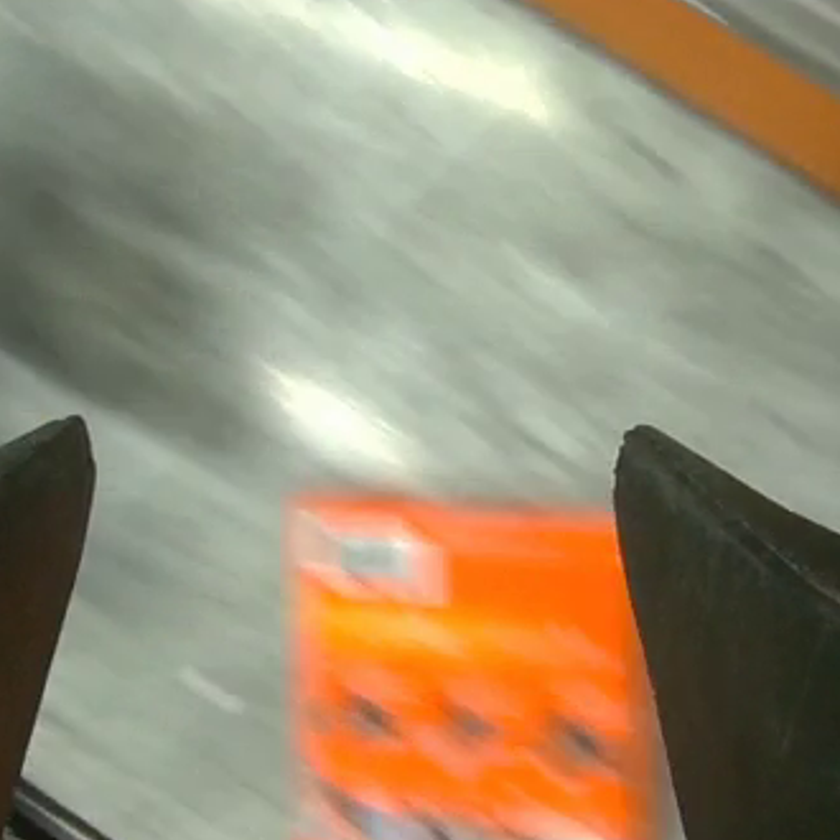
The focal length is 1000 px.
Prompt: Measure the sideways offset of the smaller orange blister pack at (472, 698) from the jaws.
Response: Right by 3.1 centimeters

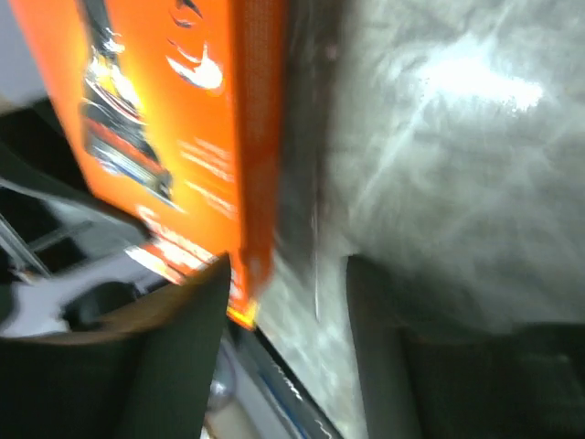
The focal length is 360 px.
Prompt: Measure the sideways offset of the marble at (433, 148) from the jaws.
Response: Right by 4.1 centimeters

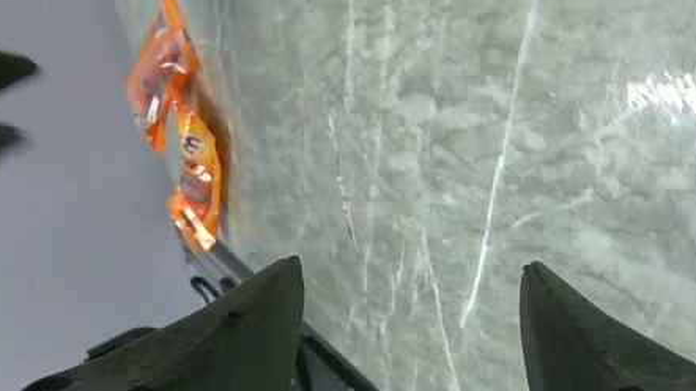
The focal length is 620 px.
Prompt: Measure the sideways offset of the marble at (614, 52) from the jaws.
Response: Right by 5.5 centimeters

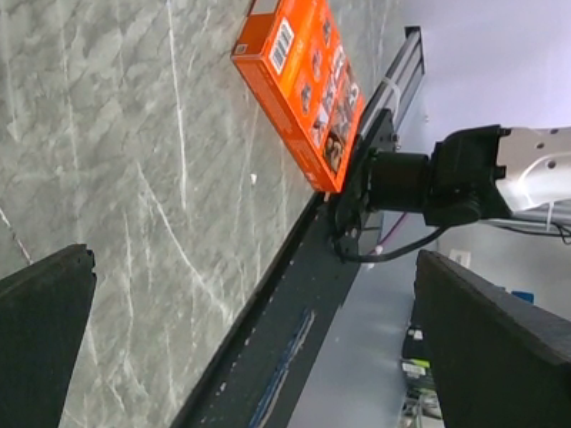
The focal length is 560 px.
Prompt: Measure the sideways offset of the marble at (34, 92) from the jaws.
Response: Left by 9.3 centimeters

